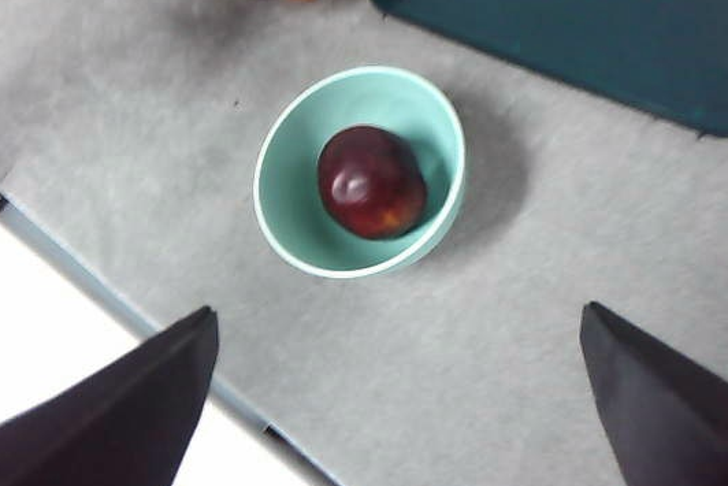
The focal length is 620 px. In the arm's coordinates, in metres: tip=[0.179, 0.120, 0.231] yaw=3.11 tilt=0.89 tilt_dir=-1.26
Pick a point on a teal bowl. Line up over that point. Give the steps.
Teal bowl: at (393, 99)
Spot straight below the gripper: (559, 416)
Gap right in the image ≈ -0.070 m
Gap up in the image ≈ 0.169 m
Image right, in the arm's axes = (cos(yaw), sin(yaw)) = (cos(3.11), sin(3.11)) = (-1.000, 0.032)
Image up, in the arm's axes = (-sin(yaw), cos(yaw)) = (-0.032, -1.000)
Move = gap right · image right + gap up · image up = -0.070 · (-1.000, 0.032) + 0.169 · (-0.032, -1.000) = (0.065, -0.171) m
Target = tip + move = (0.179, 0.120) + (0.065, -0.171) = (0.244, -0.051) m
Length of the move = √(0.065² + (-0.171)²) = 0.183 m
Already lined up (within 0.02 m)? 0.183 ≥ 0.02, so no
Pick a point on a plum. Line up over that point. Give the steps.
Plum: at (371, 185)
Spot straight below the gripper: (559, 416)
Gap right in the image ≈ -0.075 m
Gap up in the image ≈ 0.108 m
Image right, in the arm's axes = (cos(yaw), sin(yaw)) = (cos(3.11), sin(3.11)) = (-1.000, 0.032)
Image up, in the arm's axes = (-sin(yaw), cos(yaw)) = (-0.032, -1.000)
Move = gap right · image right + gap up · image up = -0.075 · (-1.000, 0.032) + 0.108 · (-0.032, -1.000) = (0.072, -0.110) m
Target = tip + move = (0.179, 0.120) + (0.072, -0.110) = (0.251, 0.010) m
Length of the move = √(0.072² + (-0.110)²) = 0.131 m
Already lined up (within 0.02 m)? 0.131 ≥ 0.02, so no
